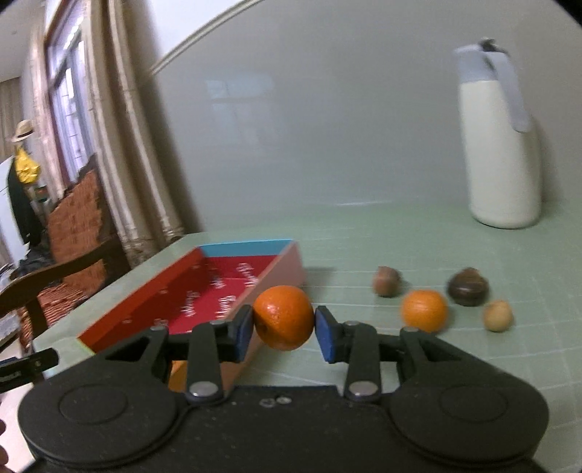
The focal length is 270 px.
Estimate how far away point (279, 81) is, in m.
0.49
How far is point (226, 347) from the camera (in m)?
0.09
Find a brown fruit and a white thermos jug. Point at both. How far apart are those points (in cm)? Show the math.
Brown fruit: at (386, 281), depth ≈ 24.9 cm
White thermos jug: at (502, 148), depth ≈ 24.9 cm
Offset in the image plane ≈ 24.3 cm
Depth offset = 24.9 − 24.9 = 0.0 cm
Total distance = √(offset in the image plane² + depth offset²) = √(24.3² + 0.0²) = 24.3 cm
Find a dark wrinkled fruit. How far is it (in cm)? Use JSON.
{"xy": [467, 288], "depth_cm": 19.9}
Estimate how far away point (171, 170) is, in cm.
76.0
